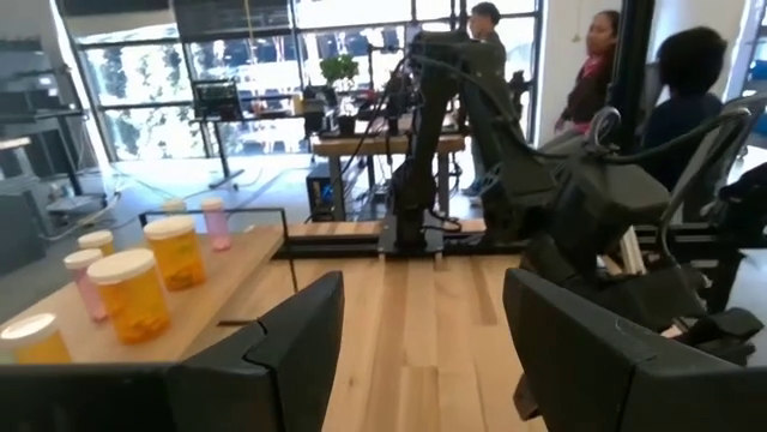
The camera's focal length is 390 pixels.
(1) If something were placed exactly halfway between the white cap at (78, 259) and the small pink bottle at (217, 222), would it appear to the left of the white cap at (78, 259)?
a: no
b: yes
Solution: a
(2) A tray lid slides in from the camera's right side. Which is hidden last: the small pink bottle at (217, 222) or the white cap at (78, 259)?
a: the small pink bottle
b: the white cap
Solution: b
